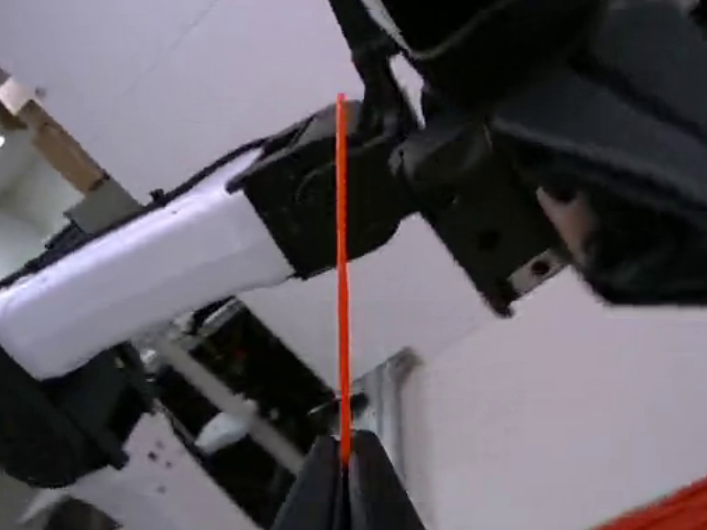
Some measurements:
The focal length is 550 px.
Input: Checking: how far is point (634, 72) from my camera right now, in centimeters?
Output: 11.5
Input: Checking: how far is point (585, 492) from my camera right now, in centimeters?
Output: 53.3
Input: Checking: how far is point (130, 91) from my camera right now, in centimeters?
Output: 72.3
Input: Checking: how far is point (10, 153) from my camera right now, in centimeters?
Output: 426.9
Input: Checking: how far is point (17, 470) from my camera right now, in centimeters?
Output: 32.4
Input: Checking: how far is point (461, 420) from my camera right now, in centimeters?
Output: 73.4
